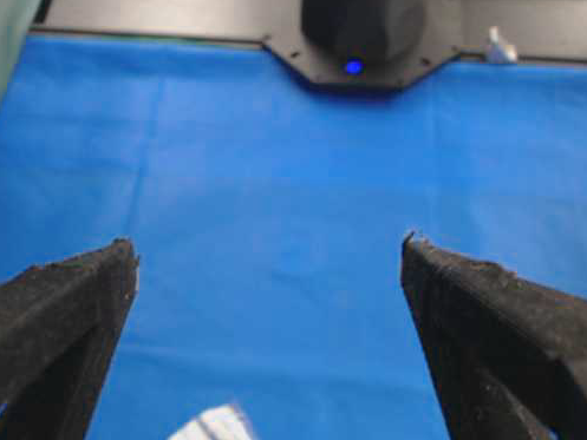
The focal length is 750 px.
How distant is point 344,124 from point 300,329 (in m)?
0.221

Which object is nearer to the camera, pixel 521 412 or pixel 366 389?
pixel 521 412

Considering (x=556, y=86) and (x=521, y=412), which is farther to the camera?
(x=556, y=86)

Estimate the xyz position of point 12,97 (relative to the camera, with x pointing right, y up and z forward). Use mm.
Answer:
(-283, 124, 747)

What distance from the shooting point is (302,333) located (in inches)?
23.72

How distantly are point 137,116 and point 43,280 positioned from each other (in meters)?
0.628

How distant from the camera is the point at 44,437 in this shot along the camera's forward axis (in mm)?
126

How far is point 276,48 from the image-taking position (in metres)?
0.765

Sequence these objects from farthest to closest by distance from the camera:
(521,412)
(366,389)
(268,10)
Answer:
(268,10), (366,389), (521,412)

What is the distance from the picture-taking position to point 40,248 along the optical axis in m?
0.647

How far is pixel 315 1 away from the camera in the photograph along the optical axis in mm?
727

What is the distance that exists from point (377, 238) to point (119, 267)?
1.690 ft

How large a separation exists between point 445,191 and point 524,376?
0.593 m

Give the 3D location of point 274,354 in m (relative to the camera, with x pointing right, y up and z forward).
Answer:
(-0.015, -0.106, 0.591)

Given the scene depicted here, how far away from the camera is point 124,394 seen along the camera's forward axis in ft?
1.864

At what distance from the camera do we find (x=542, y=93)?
2.438 feet

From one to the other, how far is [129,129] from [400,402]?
0.366 m

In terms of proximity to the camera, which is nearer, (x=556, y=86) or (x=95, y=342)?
(x=95, y=342)

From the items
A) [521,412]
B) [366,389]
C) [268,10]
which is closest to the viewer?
[521,412]

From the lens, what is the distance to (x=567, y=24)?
2.652ft

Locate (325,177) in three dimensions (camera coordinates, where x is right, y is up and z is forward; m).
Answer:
(0.029, 0.039, 0.691)

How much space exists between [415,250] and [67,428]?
0.075 meters

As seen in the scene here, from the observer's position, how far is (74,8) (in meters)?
0.823
